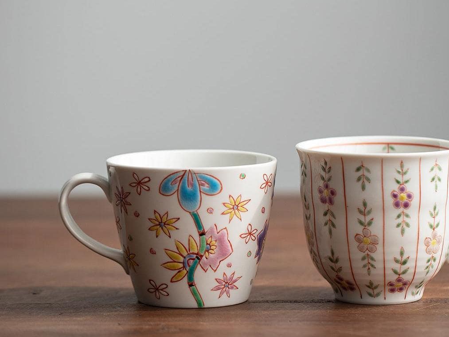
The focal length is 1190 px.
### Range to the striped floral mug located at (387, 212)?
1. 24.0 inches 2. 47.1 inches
1

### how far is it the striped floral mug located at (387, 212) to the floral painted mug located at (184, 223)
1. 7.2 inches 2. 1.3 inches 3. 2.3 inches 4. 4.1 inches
4

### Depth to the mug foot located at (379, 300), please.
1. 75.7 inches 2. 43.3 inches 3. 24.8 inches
3

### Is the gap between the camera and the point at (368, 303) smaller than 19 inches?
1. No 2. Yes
1

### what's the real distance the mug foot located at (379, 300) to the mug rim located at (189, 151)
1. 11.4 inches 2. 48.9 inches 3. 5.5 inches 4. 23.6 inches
3

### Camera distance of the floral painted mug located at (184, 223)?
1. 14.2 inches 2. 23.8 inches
2

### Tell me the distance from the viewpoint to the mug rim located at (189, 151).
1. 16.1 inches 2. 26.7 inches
2

